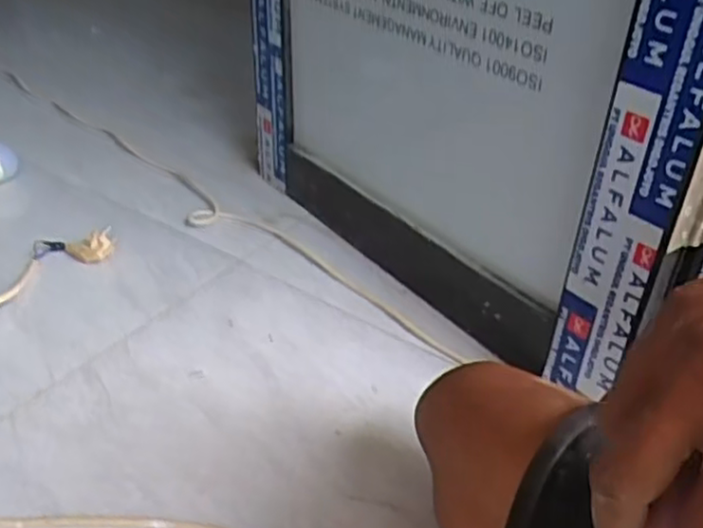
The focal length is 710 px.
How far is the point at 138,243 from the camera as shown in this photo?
93.4 centimetres

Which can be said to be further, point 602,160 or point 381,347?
point 381,347

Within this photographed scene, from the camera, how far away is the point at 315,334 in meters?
0.80

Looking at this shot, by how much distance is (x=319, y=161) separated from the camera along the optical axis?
0.96 m

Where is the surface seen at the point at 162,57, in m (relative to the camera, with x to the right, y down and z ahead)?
(-0.453, -0.495, 1.691)

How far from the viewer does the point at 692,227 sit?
1.856 ft

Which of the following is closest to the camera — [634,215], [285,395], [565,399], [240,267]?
[565,399]

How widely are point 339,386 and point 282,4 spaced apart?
0.50 metres

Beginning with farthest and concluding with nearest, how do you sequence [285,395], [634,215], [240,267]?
1. [240,267]
2. [285,395]
3. [634,215]

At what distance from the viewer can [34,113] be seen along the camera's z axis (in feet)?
4.06

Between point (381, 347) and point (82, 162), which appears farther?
point (82, 162)

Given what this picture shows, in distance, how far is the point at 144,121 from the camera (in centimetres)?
139.8

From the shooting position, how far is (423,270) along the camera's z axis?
83.9 centimetres

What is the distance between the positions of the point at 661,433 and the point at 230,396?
1.756ft

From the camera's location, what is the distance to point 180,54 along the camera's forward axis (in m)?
1.66

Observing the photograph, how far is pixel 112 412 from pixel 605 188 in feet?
1.64

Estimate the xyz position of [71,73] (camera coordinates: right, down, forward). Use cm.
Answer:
(-69.2, -47.0, 174.0)

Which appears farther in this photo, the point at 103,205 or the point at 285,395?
the point at 103,205

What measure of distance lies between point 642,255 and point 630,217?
3.3 centimetres

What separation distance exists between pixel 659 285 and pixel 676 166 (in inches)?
4.19

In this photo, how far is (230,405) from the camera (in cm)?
70.5

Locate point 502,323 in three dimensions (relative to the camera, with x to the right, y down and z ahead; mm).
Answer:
(158, 62, 744)

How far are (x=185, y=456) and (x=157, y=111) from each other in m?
0.97
